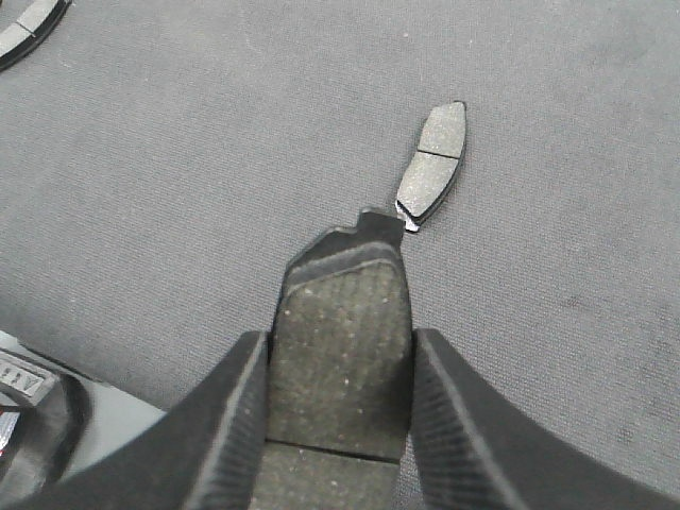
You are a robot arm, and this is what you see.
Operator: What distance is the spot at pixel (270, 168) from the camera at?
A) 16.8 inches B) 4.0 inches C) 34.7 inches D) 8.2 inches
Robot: A
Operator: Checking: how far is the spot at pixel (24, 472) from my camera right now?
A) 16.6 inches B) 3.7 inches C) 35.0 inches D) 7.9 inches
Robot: C
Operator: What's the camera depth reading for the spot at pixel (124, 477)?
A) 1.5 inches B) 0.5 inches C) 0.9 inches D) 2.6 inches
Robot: D
